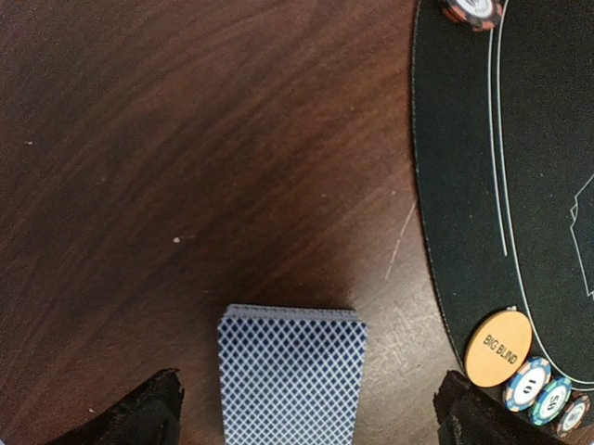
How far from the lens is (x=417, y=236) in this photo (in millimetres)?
143

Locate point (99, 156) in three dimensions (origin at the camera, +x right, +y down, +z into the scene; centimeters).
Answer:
(-10.1, -3.7, 12.8)

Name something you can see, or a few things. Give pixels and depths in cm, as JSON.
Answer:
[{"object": "card deck", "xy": [290, 375], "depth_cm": 12.6}]

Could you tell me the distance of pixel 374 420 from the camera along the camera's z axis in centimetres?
15.2

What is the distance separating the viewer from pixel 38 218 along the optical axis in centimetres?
12.8

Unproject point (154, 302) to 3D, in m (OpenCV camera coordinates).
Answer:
(-0.073, 0.034, 0.137)

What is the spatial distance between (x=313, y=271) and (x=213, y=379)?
0.077 m

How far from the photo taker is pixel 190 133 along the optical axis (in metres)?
0.131

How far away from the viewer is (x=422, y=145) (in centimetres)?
13.7

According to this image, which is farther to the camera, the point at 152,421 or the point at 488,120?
the point at 488,120

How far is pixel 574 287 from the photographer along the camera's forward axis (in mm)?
152

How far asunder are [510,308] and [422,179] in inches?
3.66

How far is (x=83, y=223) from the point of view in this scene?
0.131m

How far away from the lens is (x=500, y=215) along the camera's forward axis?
0.468ft

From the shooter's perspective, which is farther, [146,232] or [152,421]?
[146,232]

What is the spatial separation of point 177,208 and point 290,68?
0.272 feet

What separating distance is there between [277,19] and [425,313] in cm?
16.4

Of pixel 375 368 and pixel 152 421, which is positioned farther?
pixel 375 368
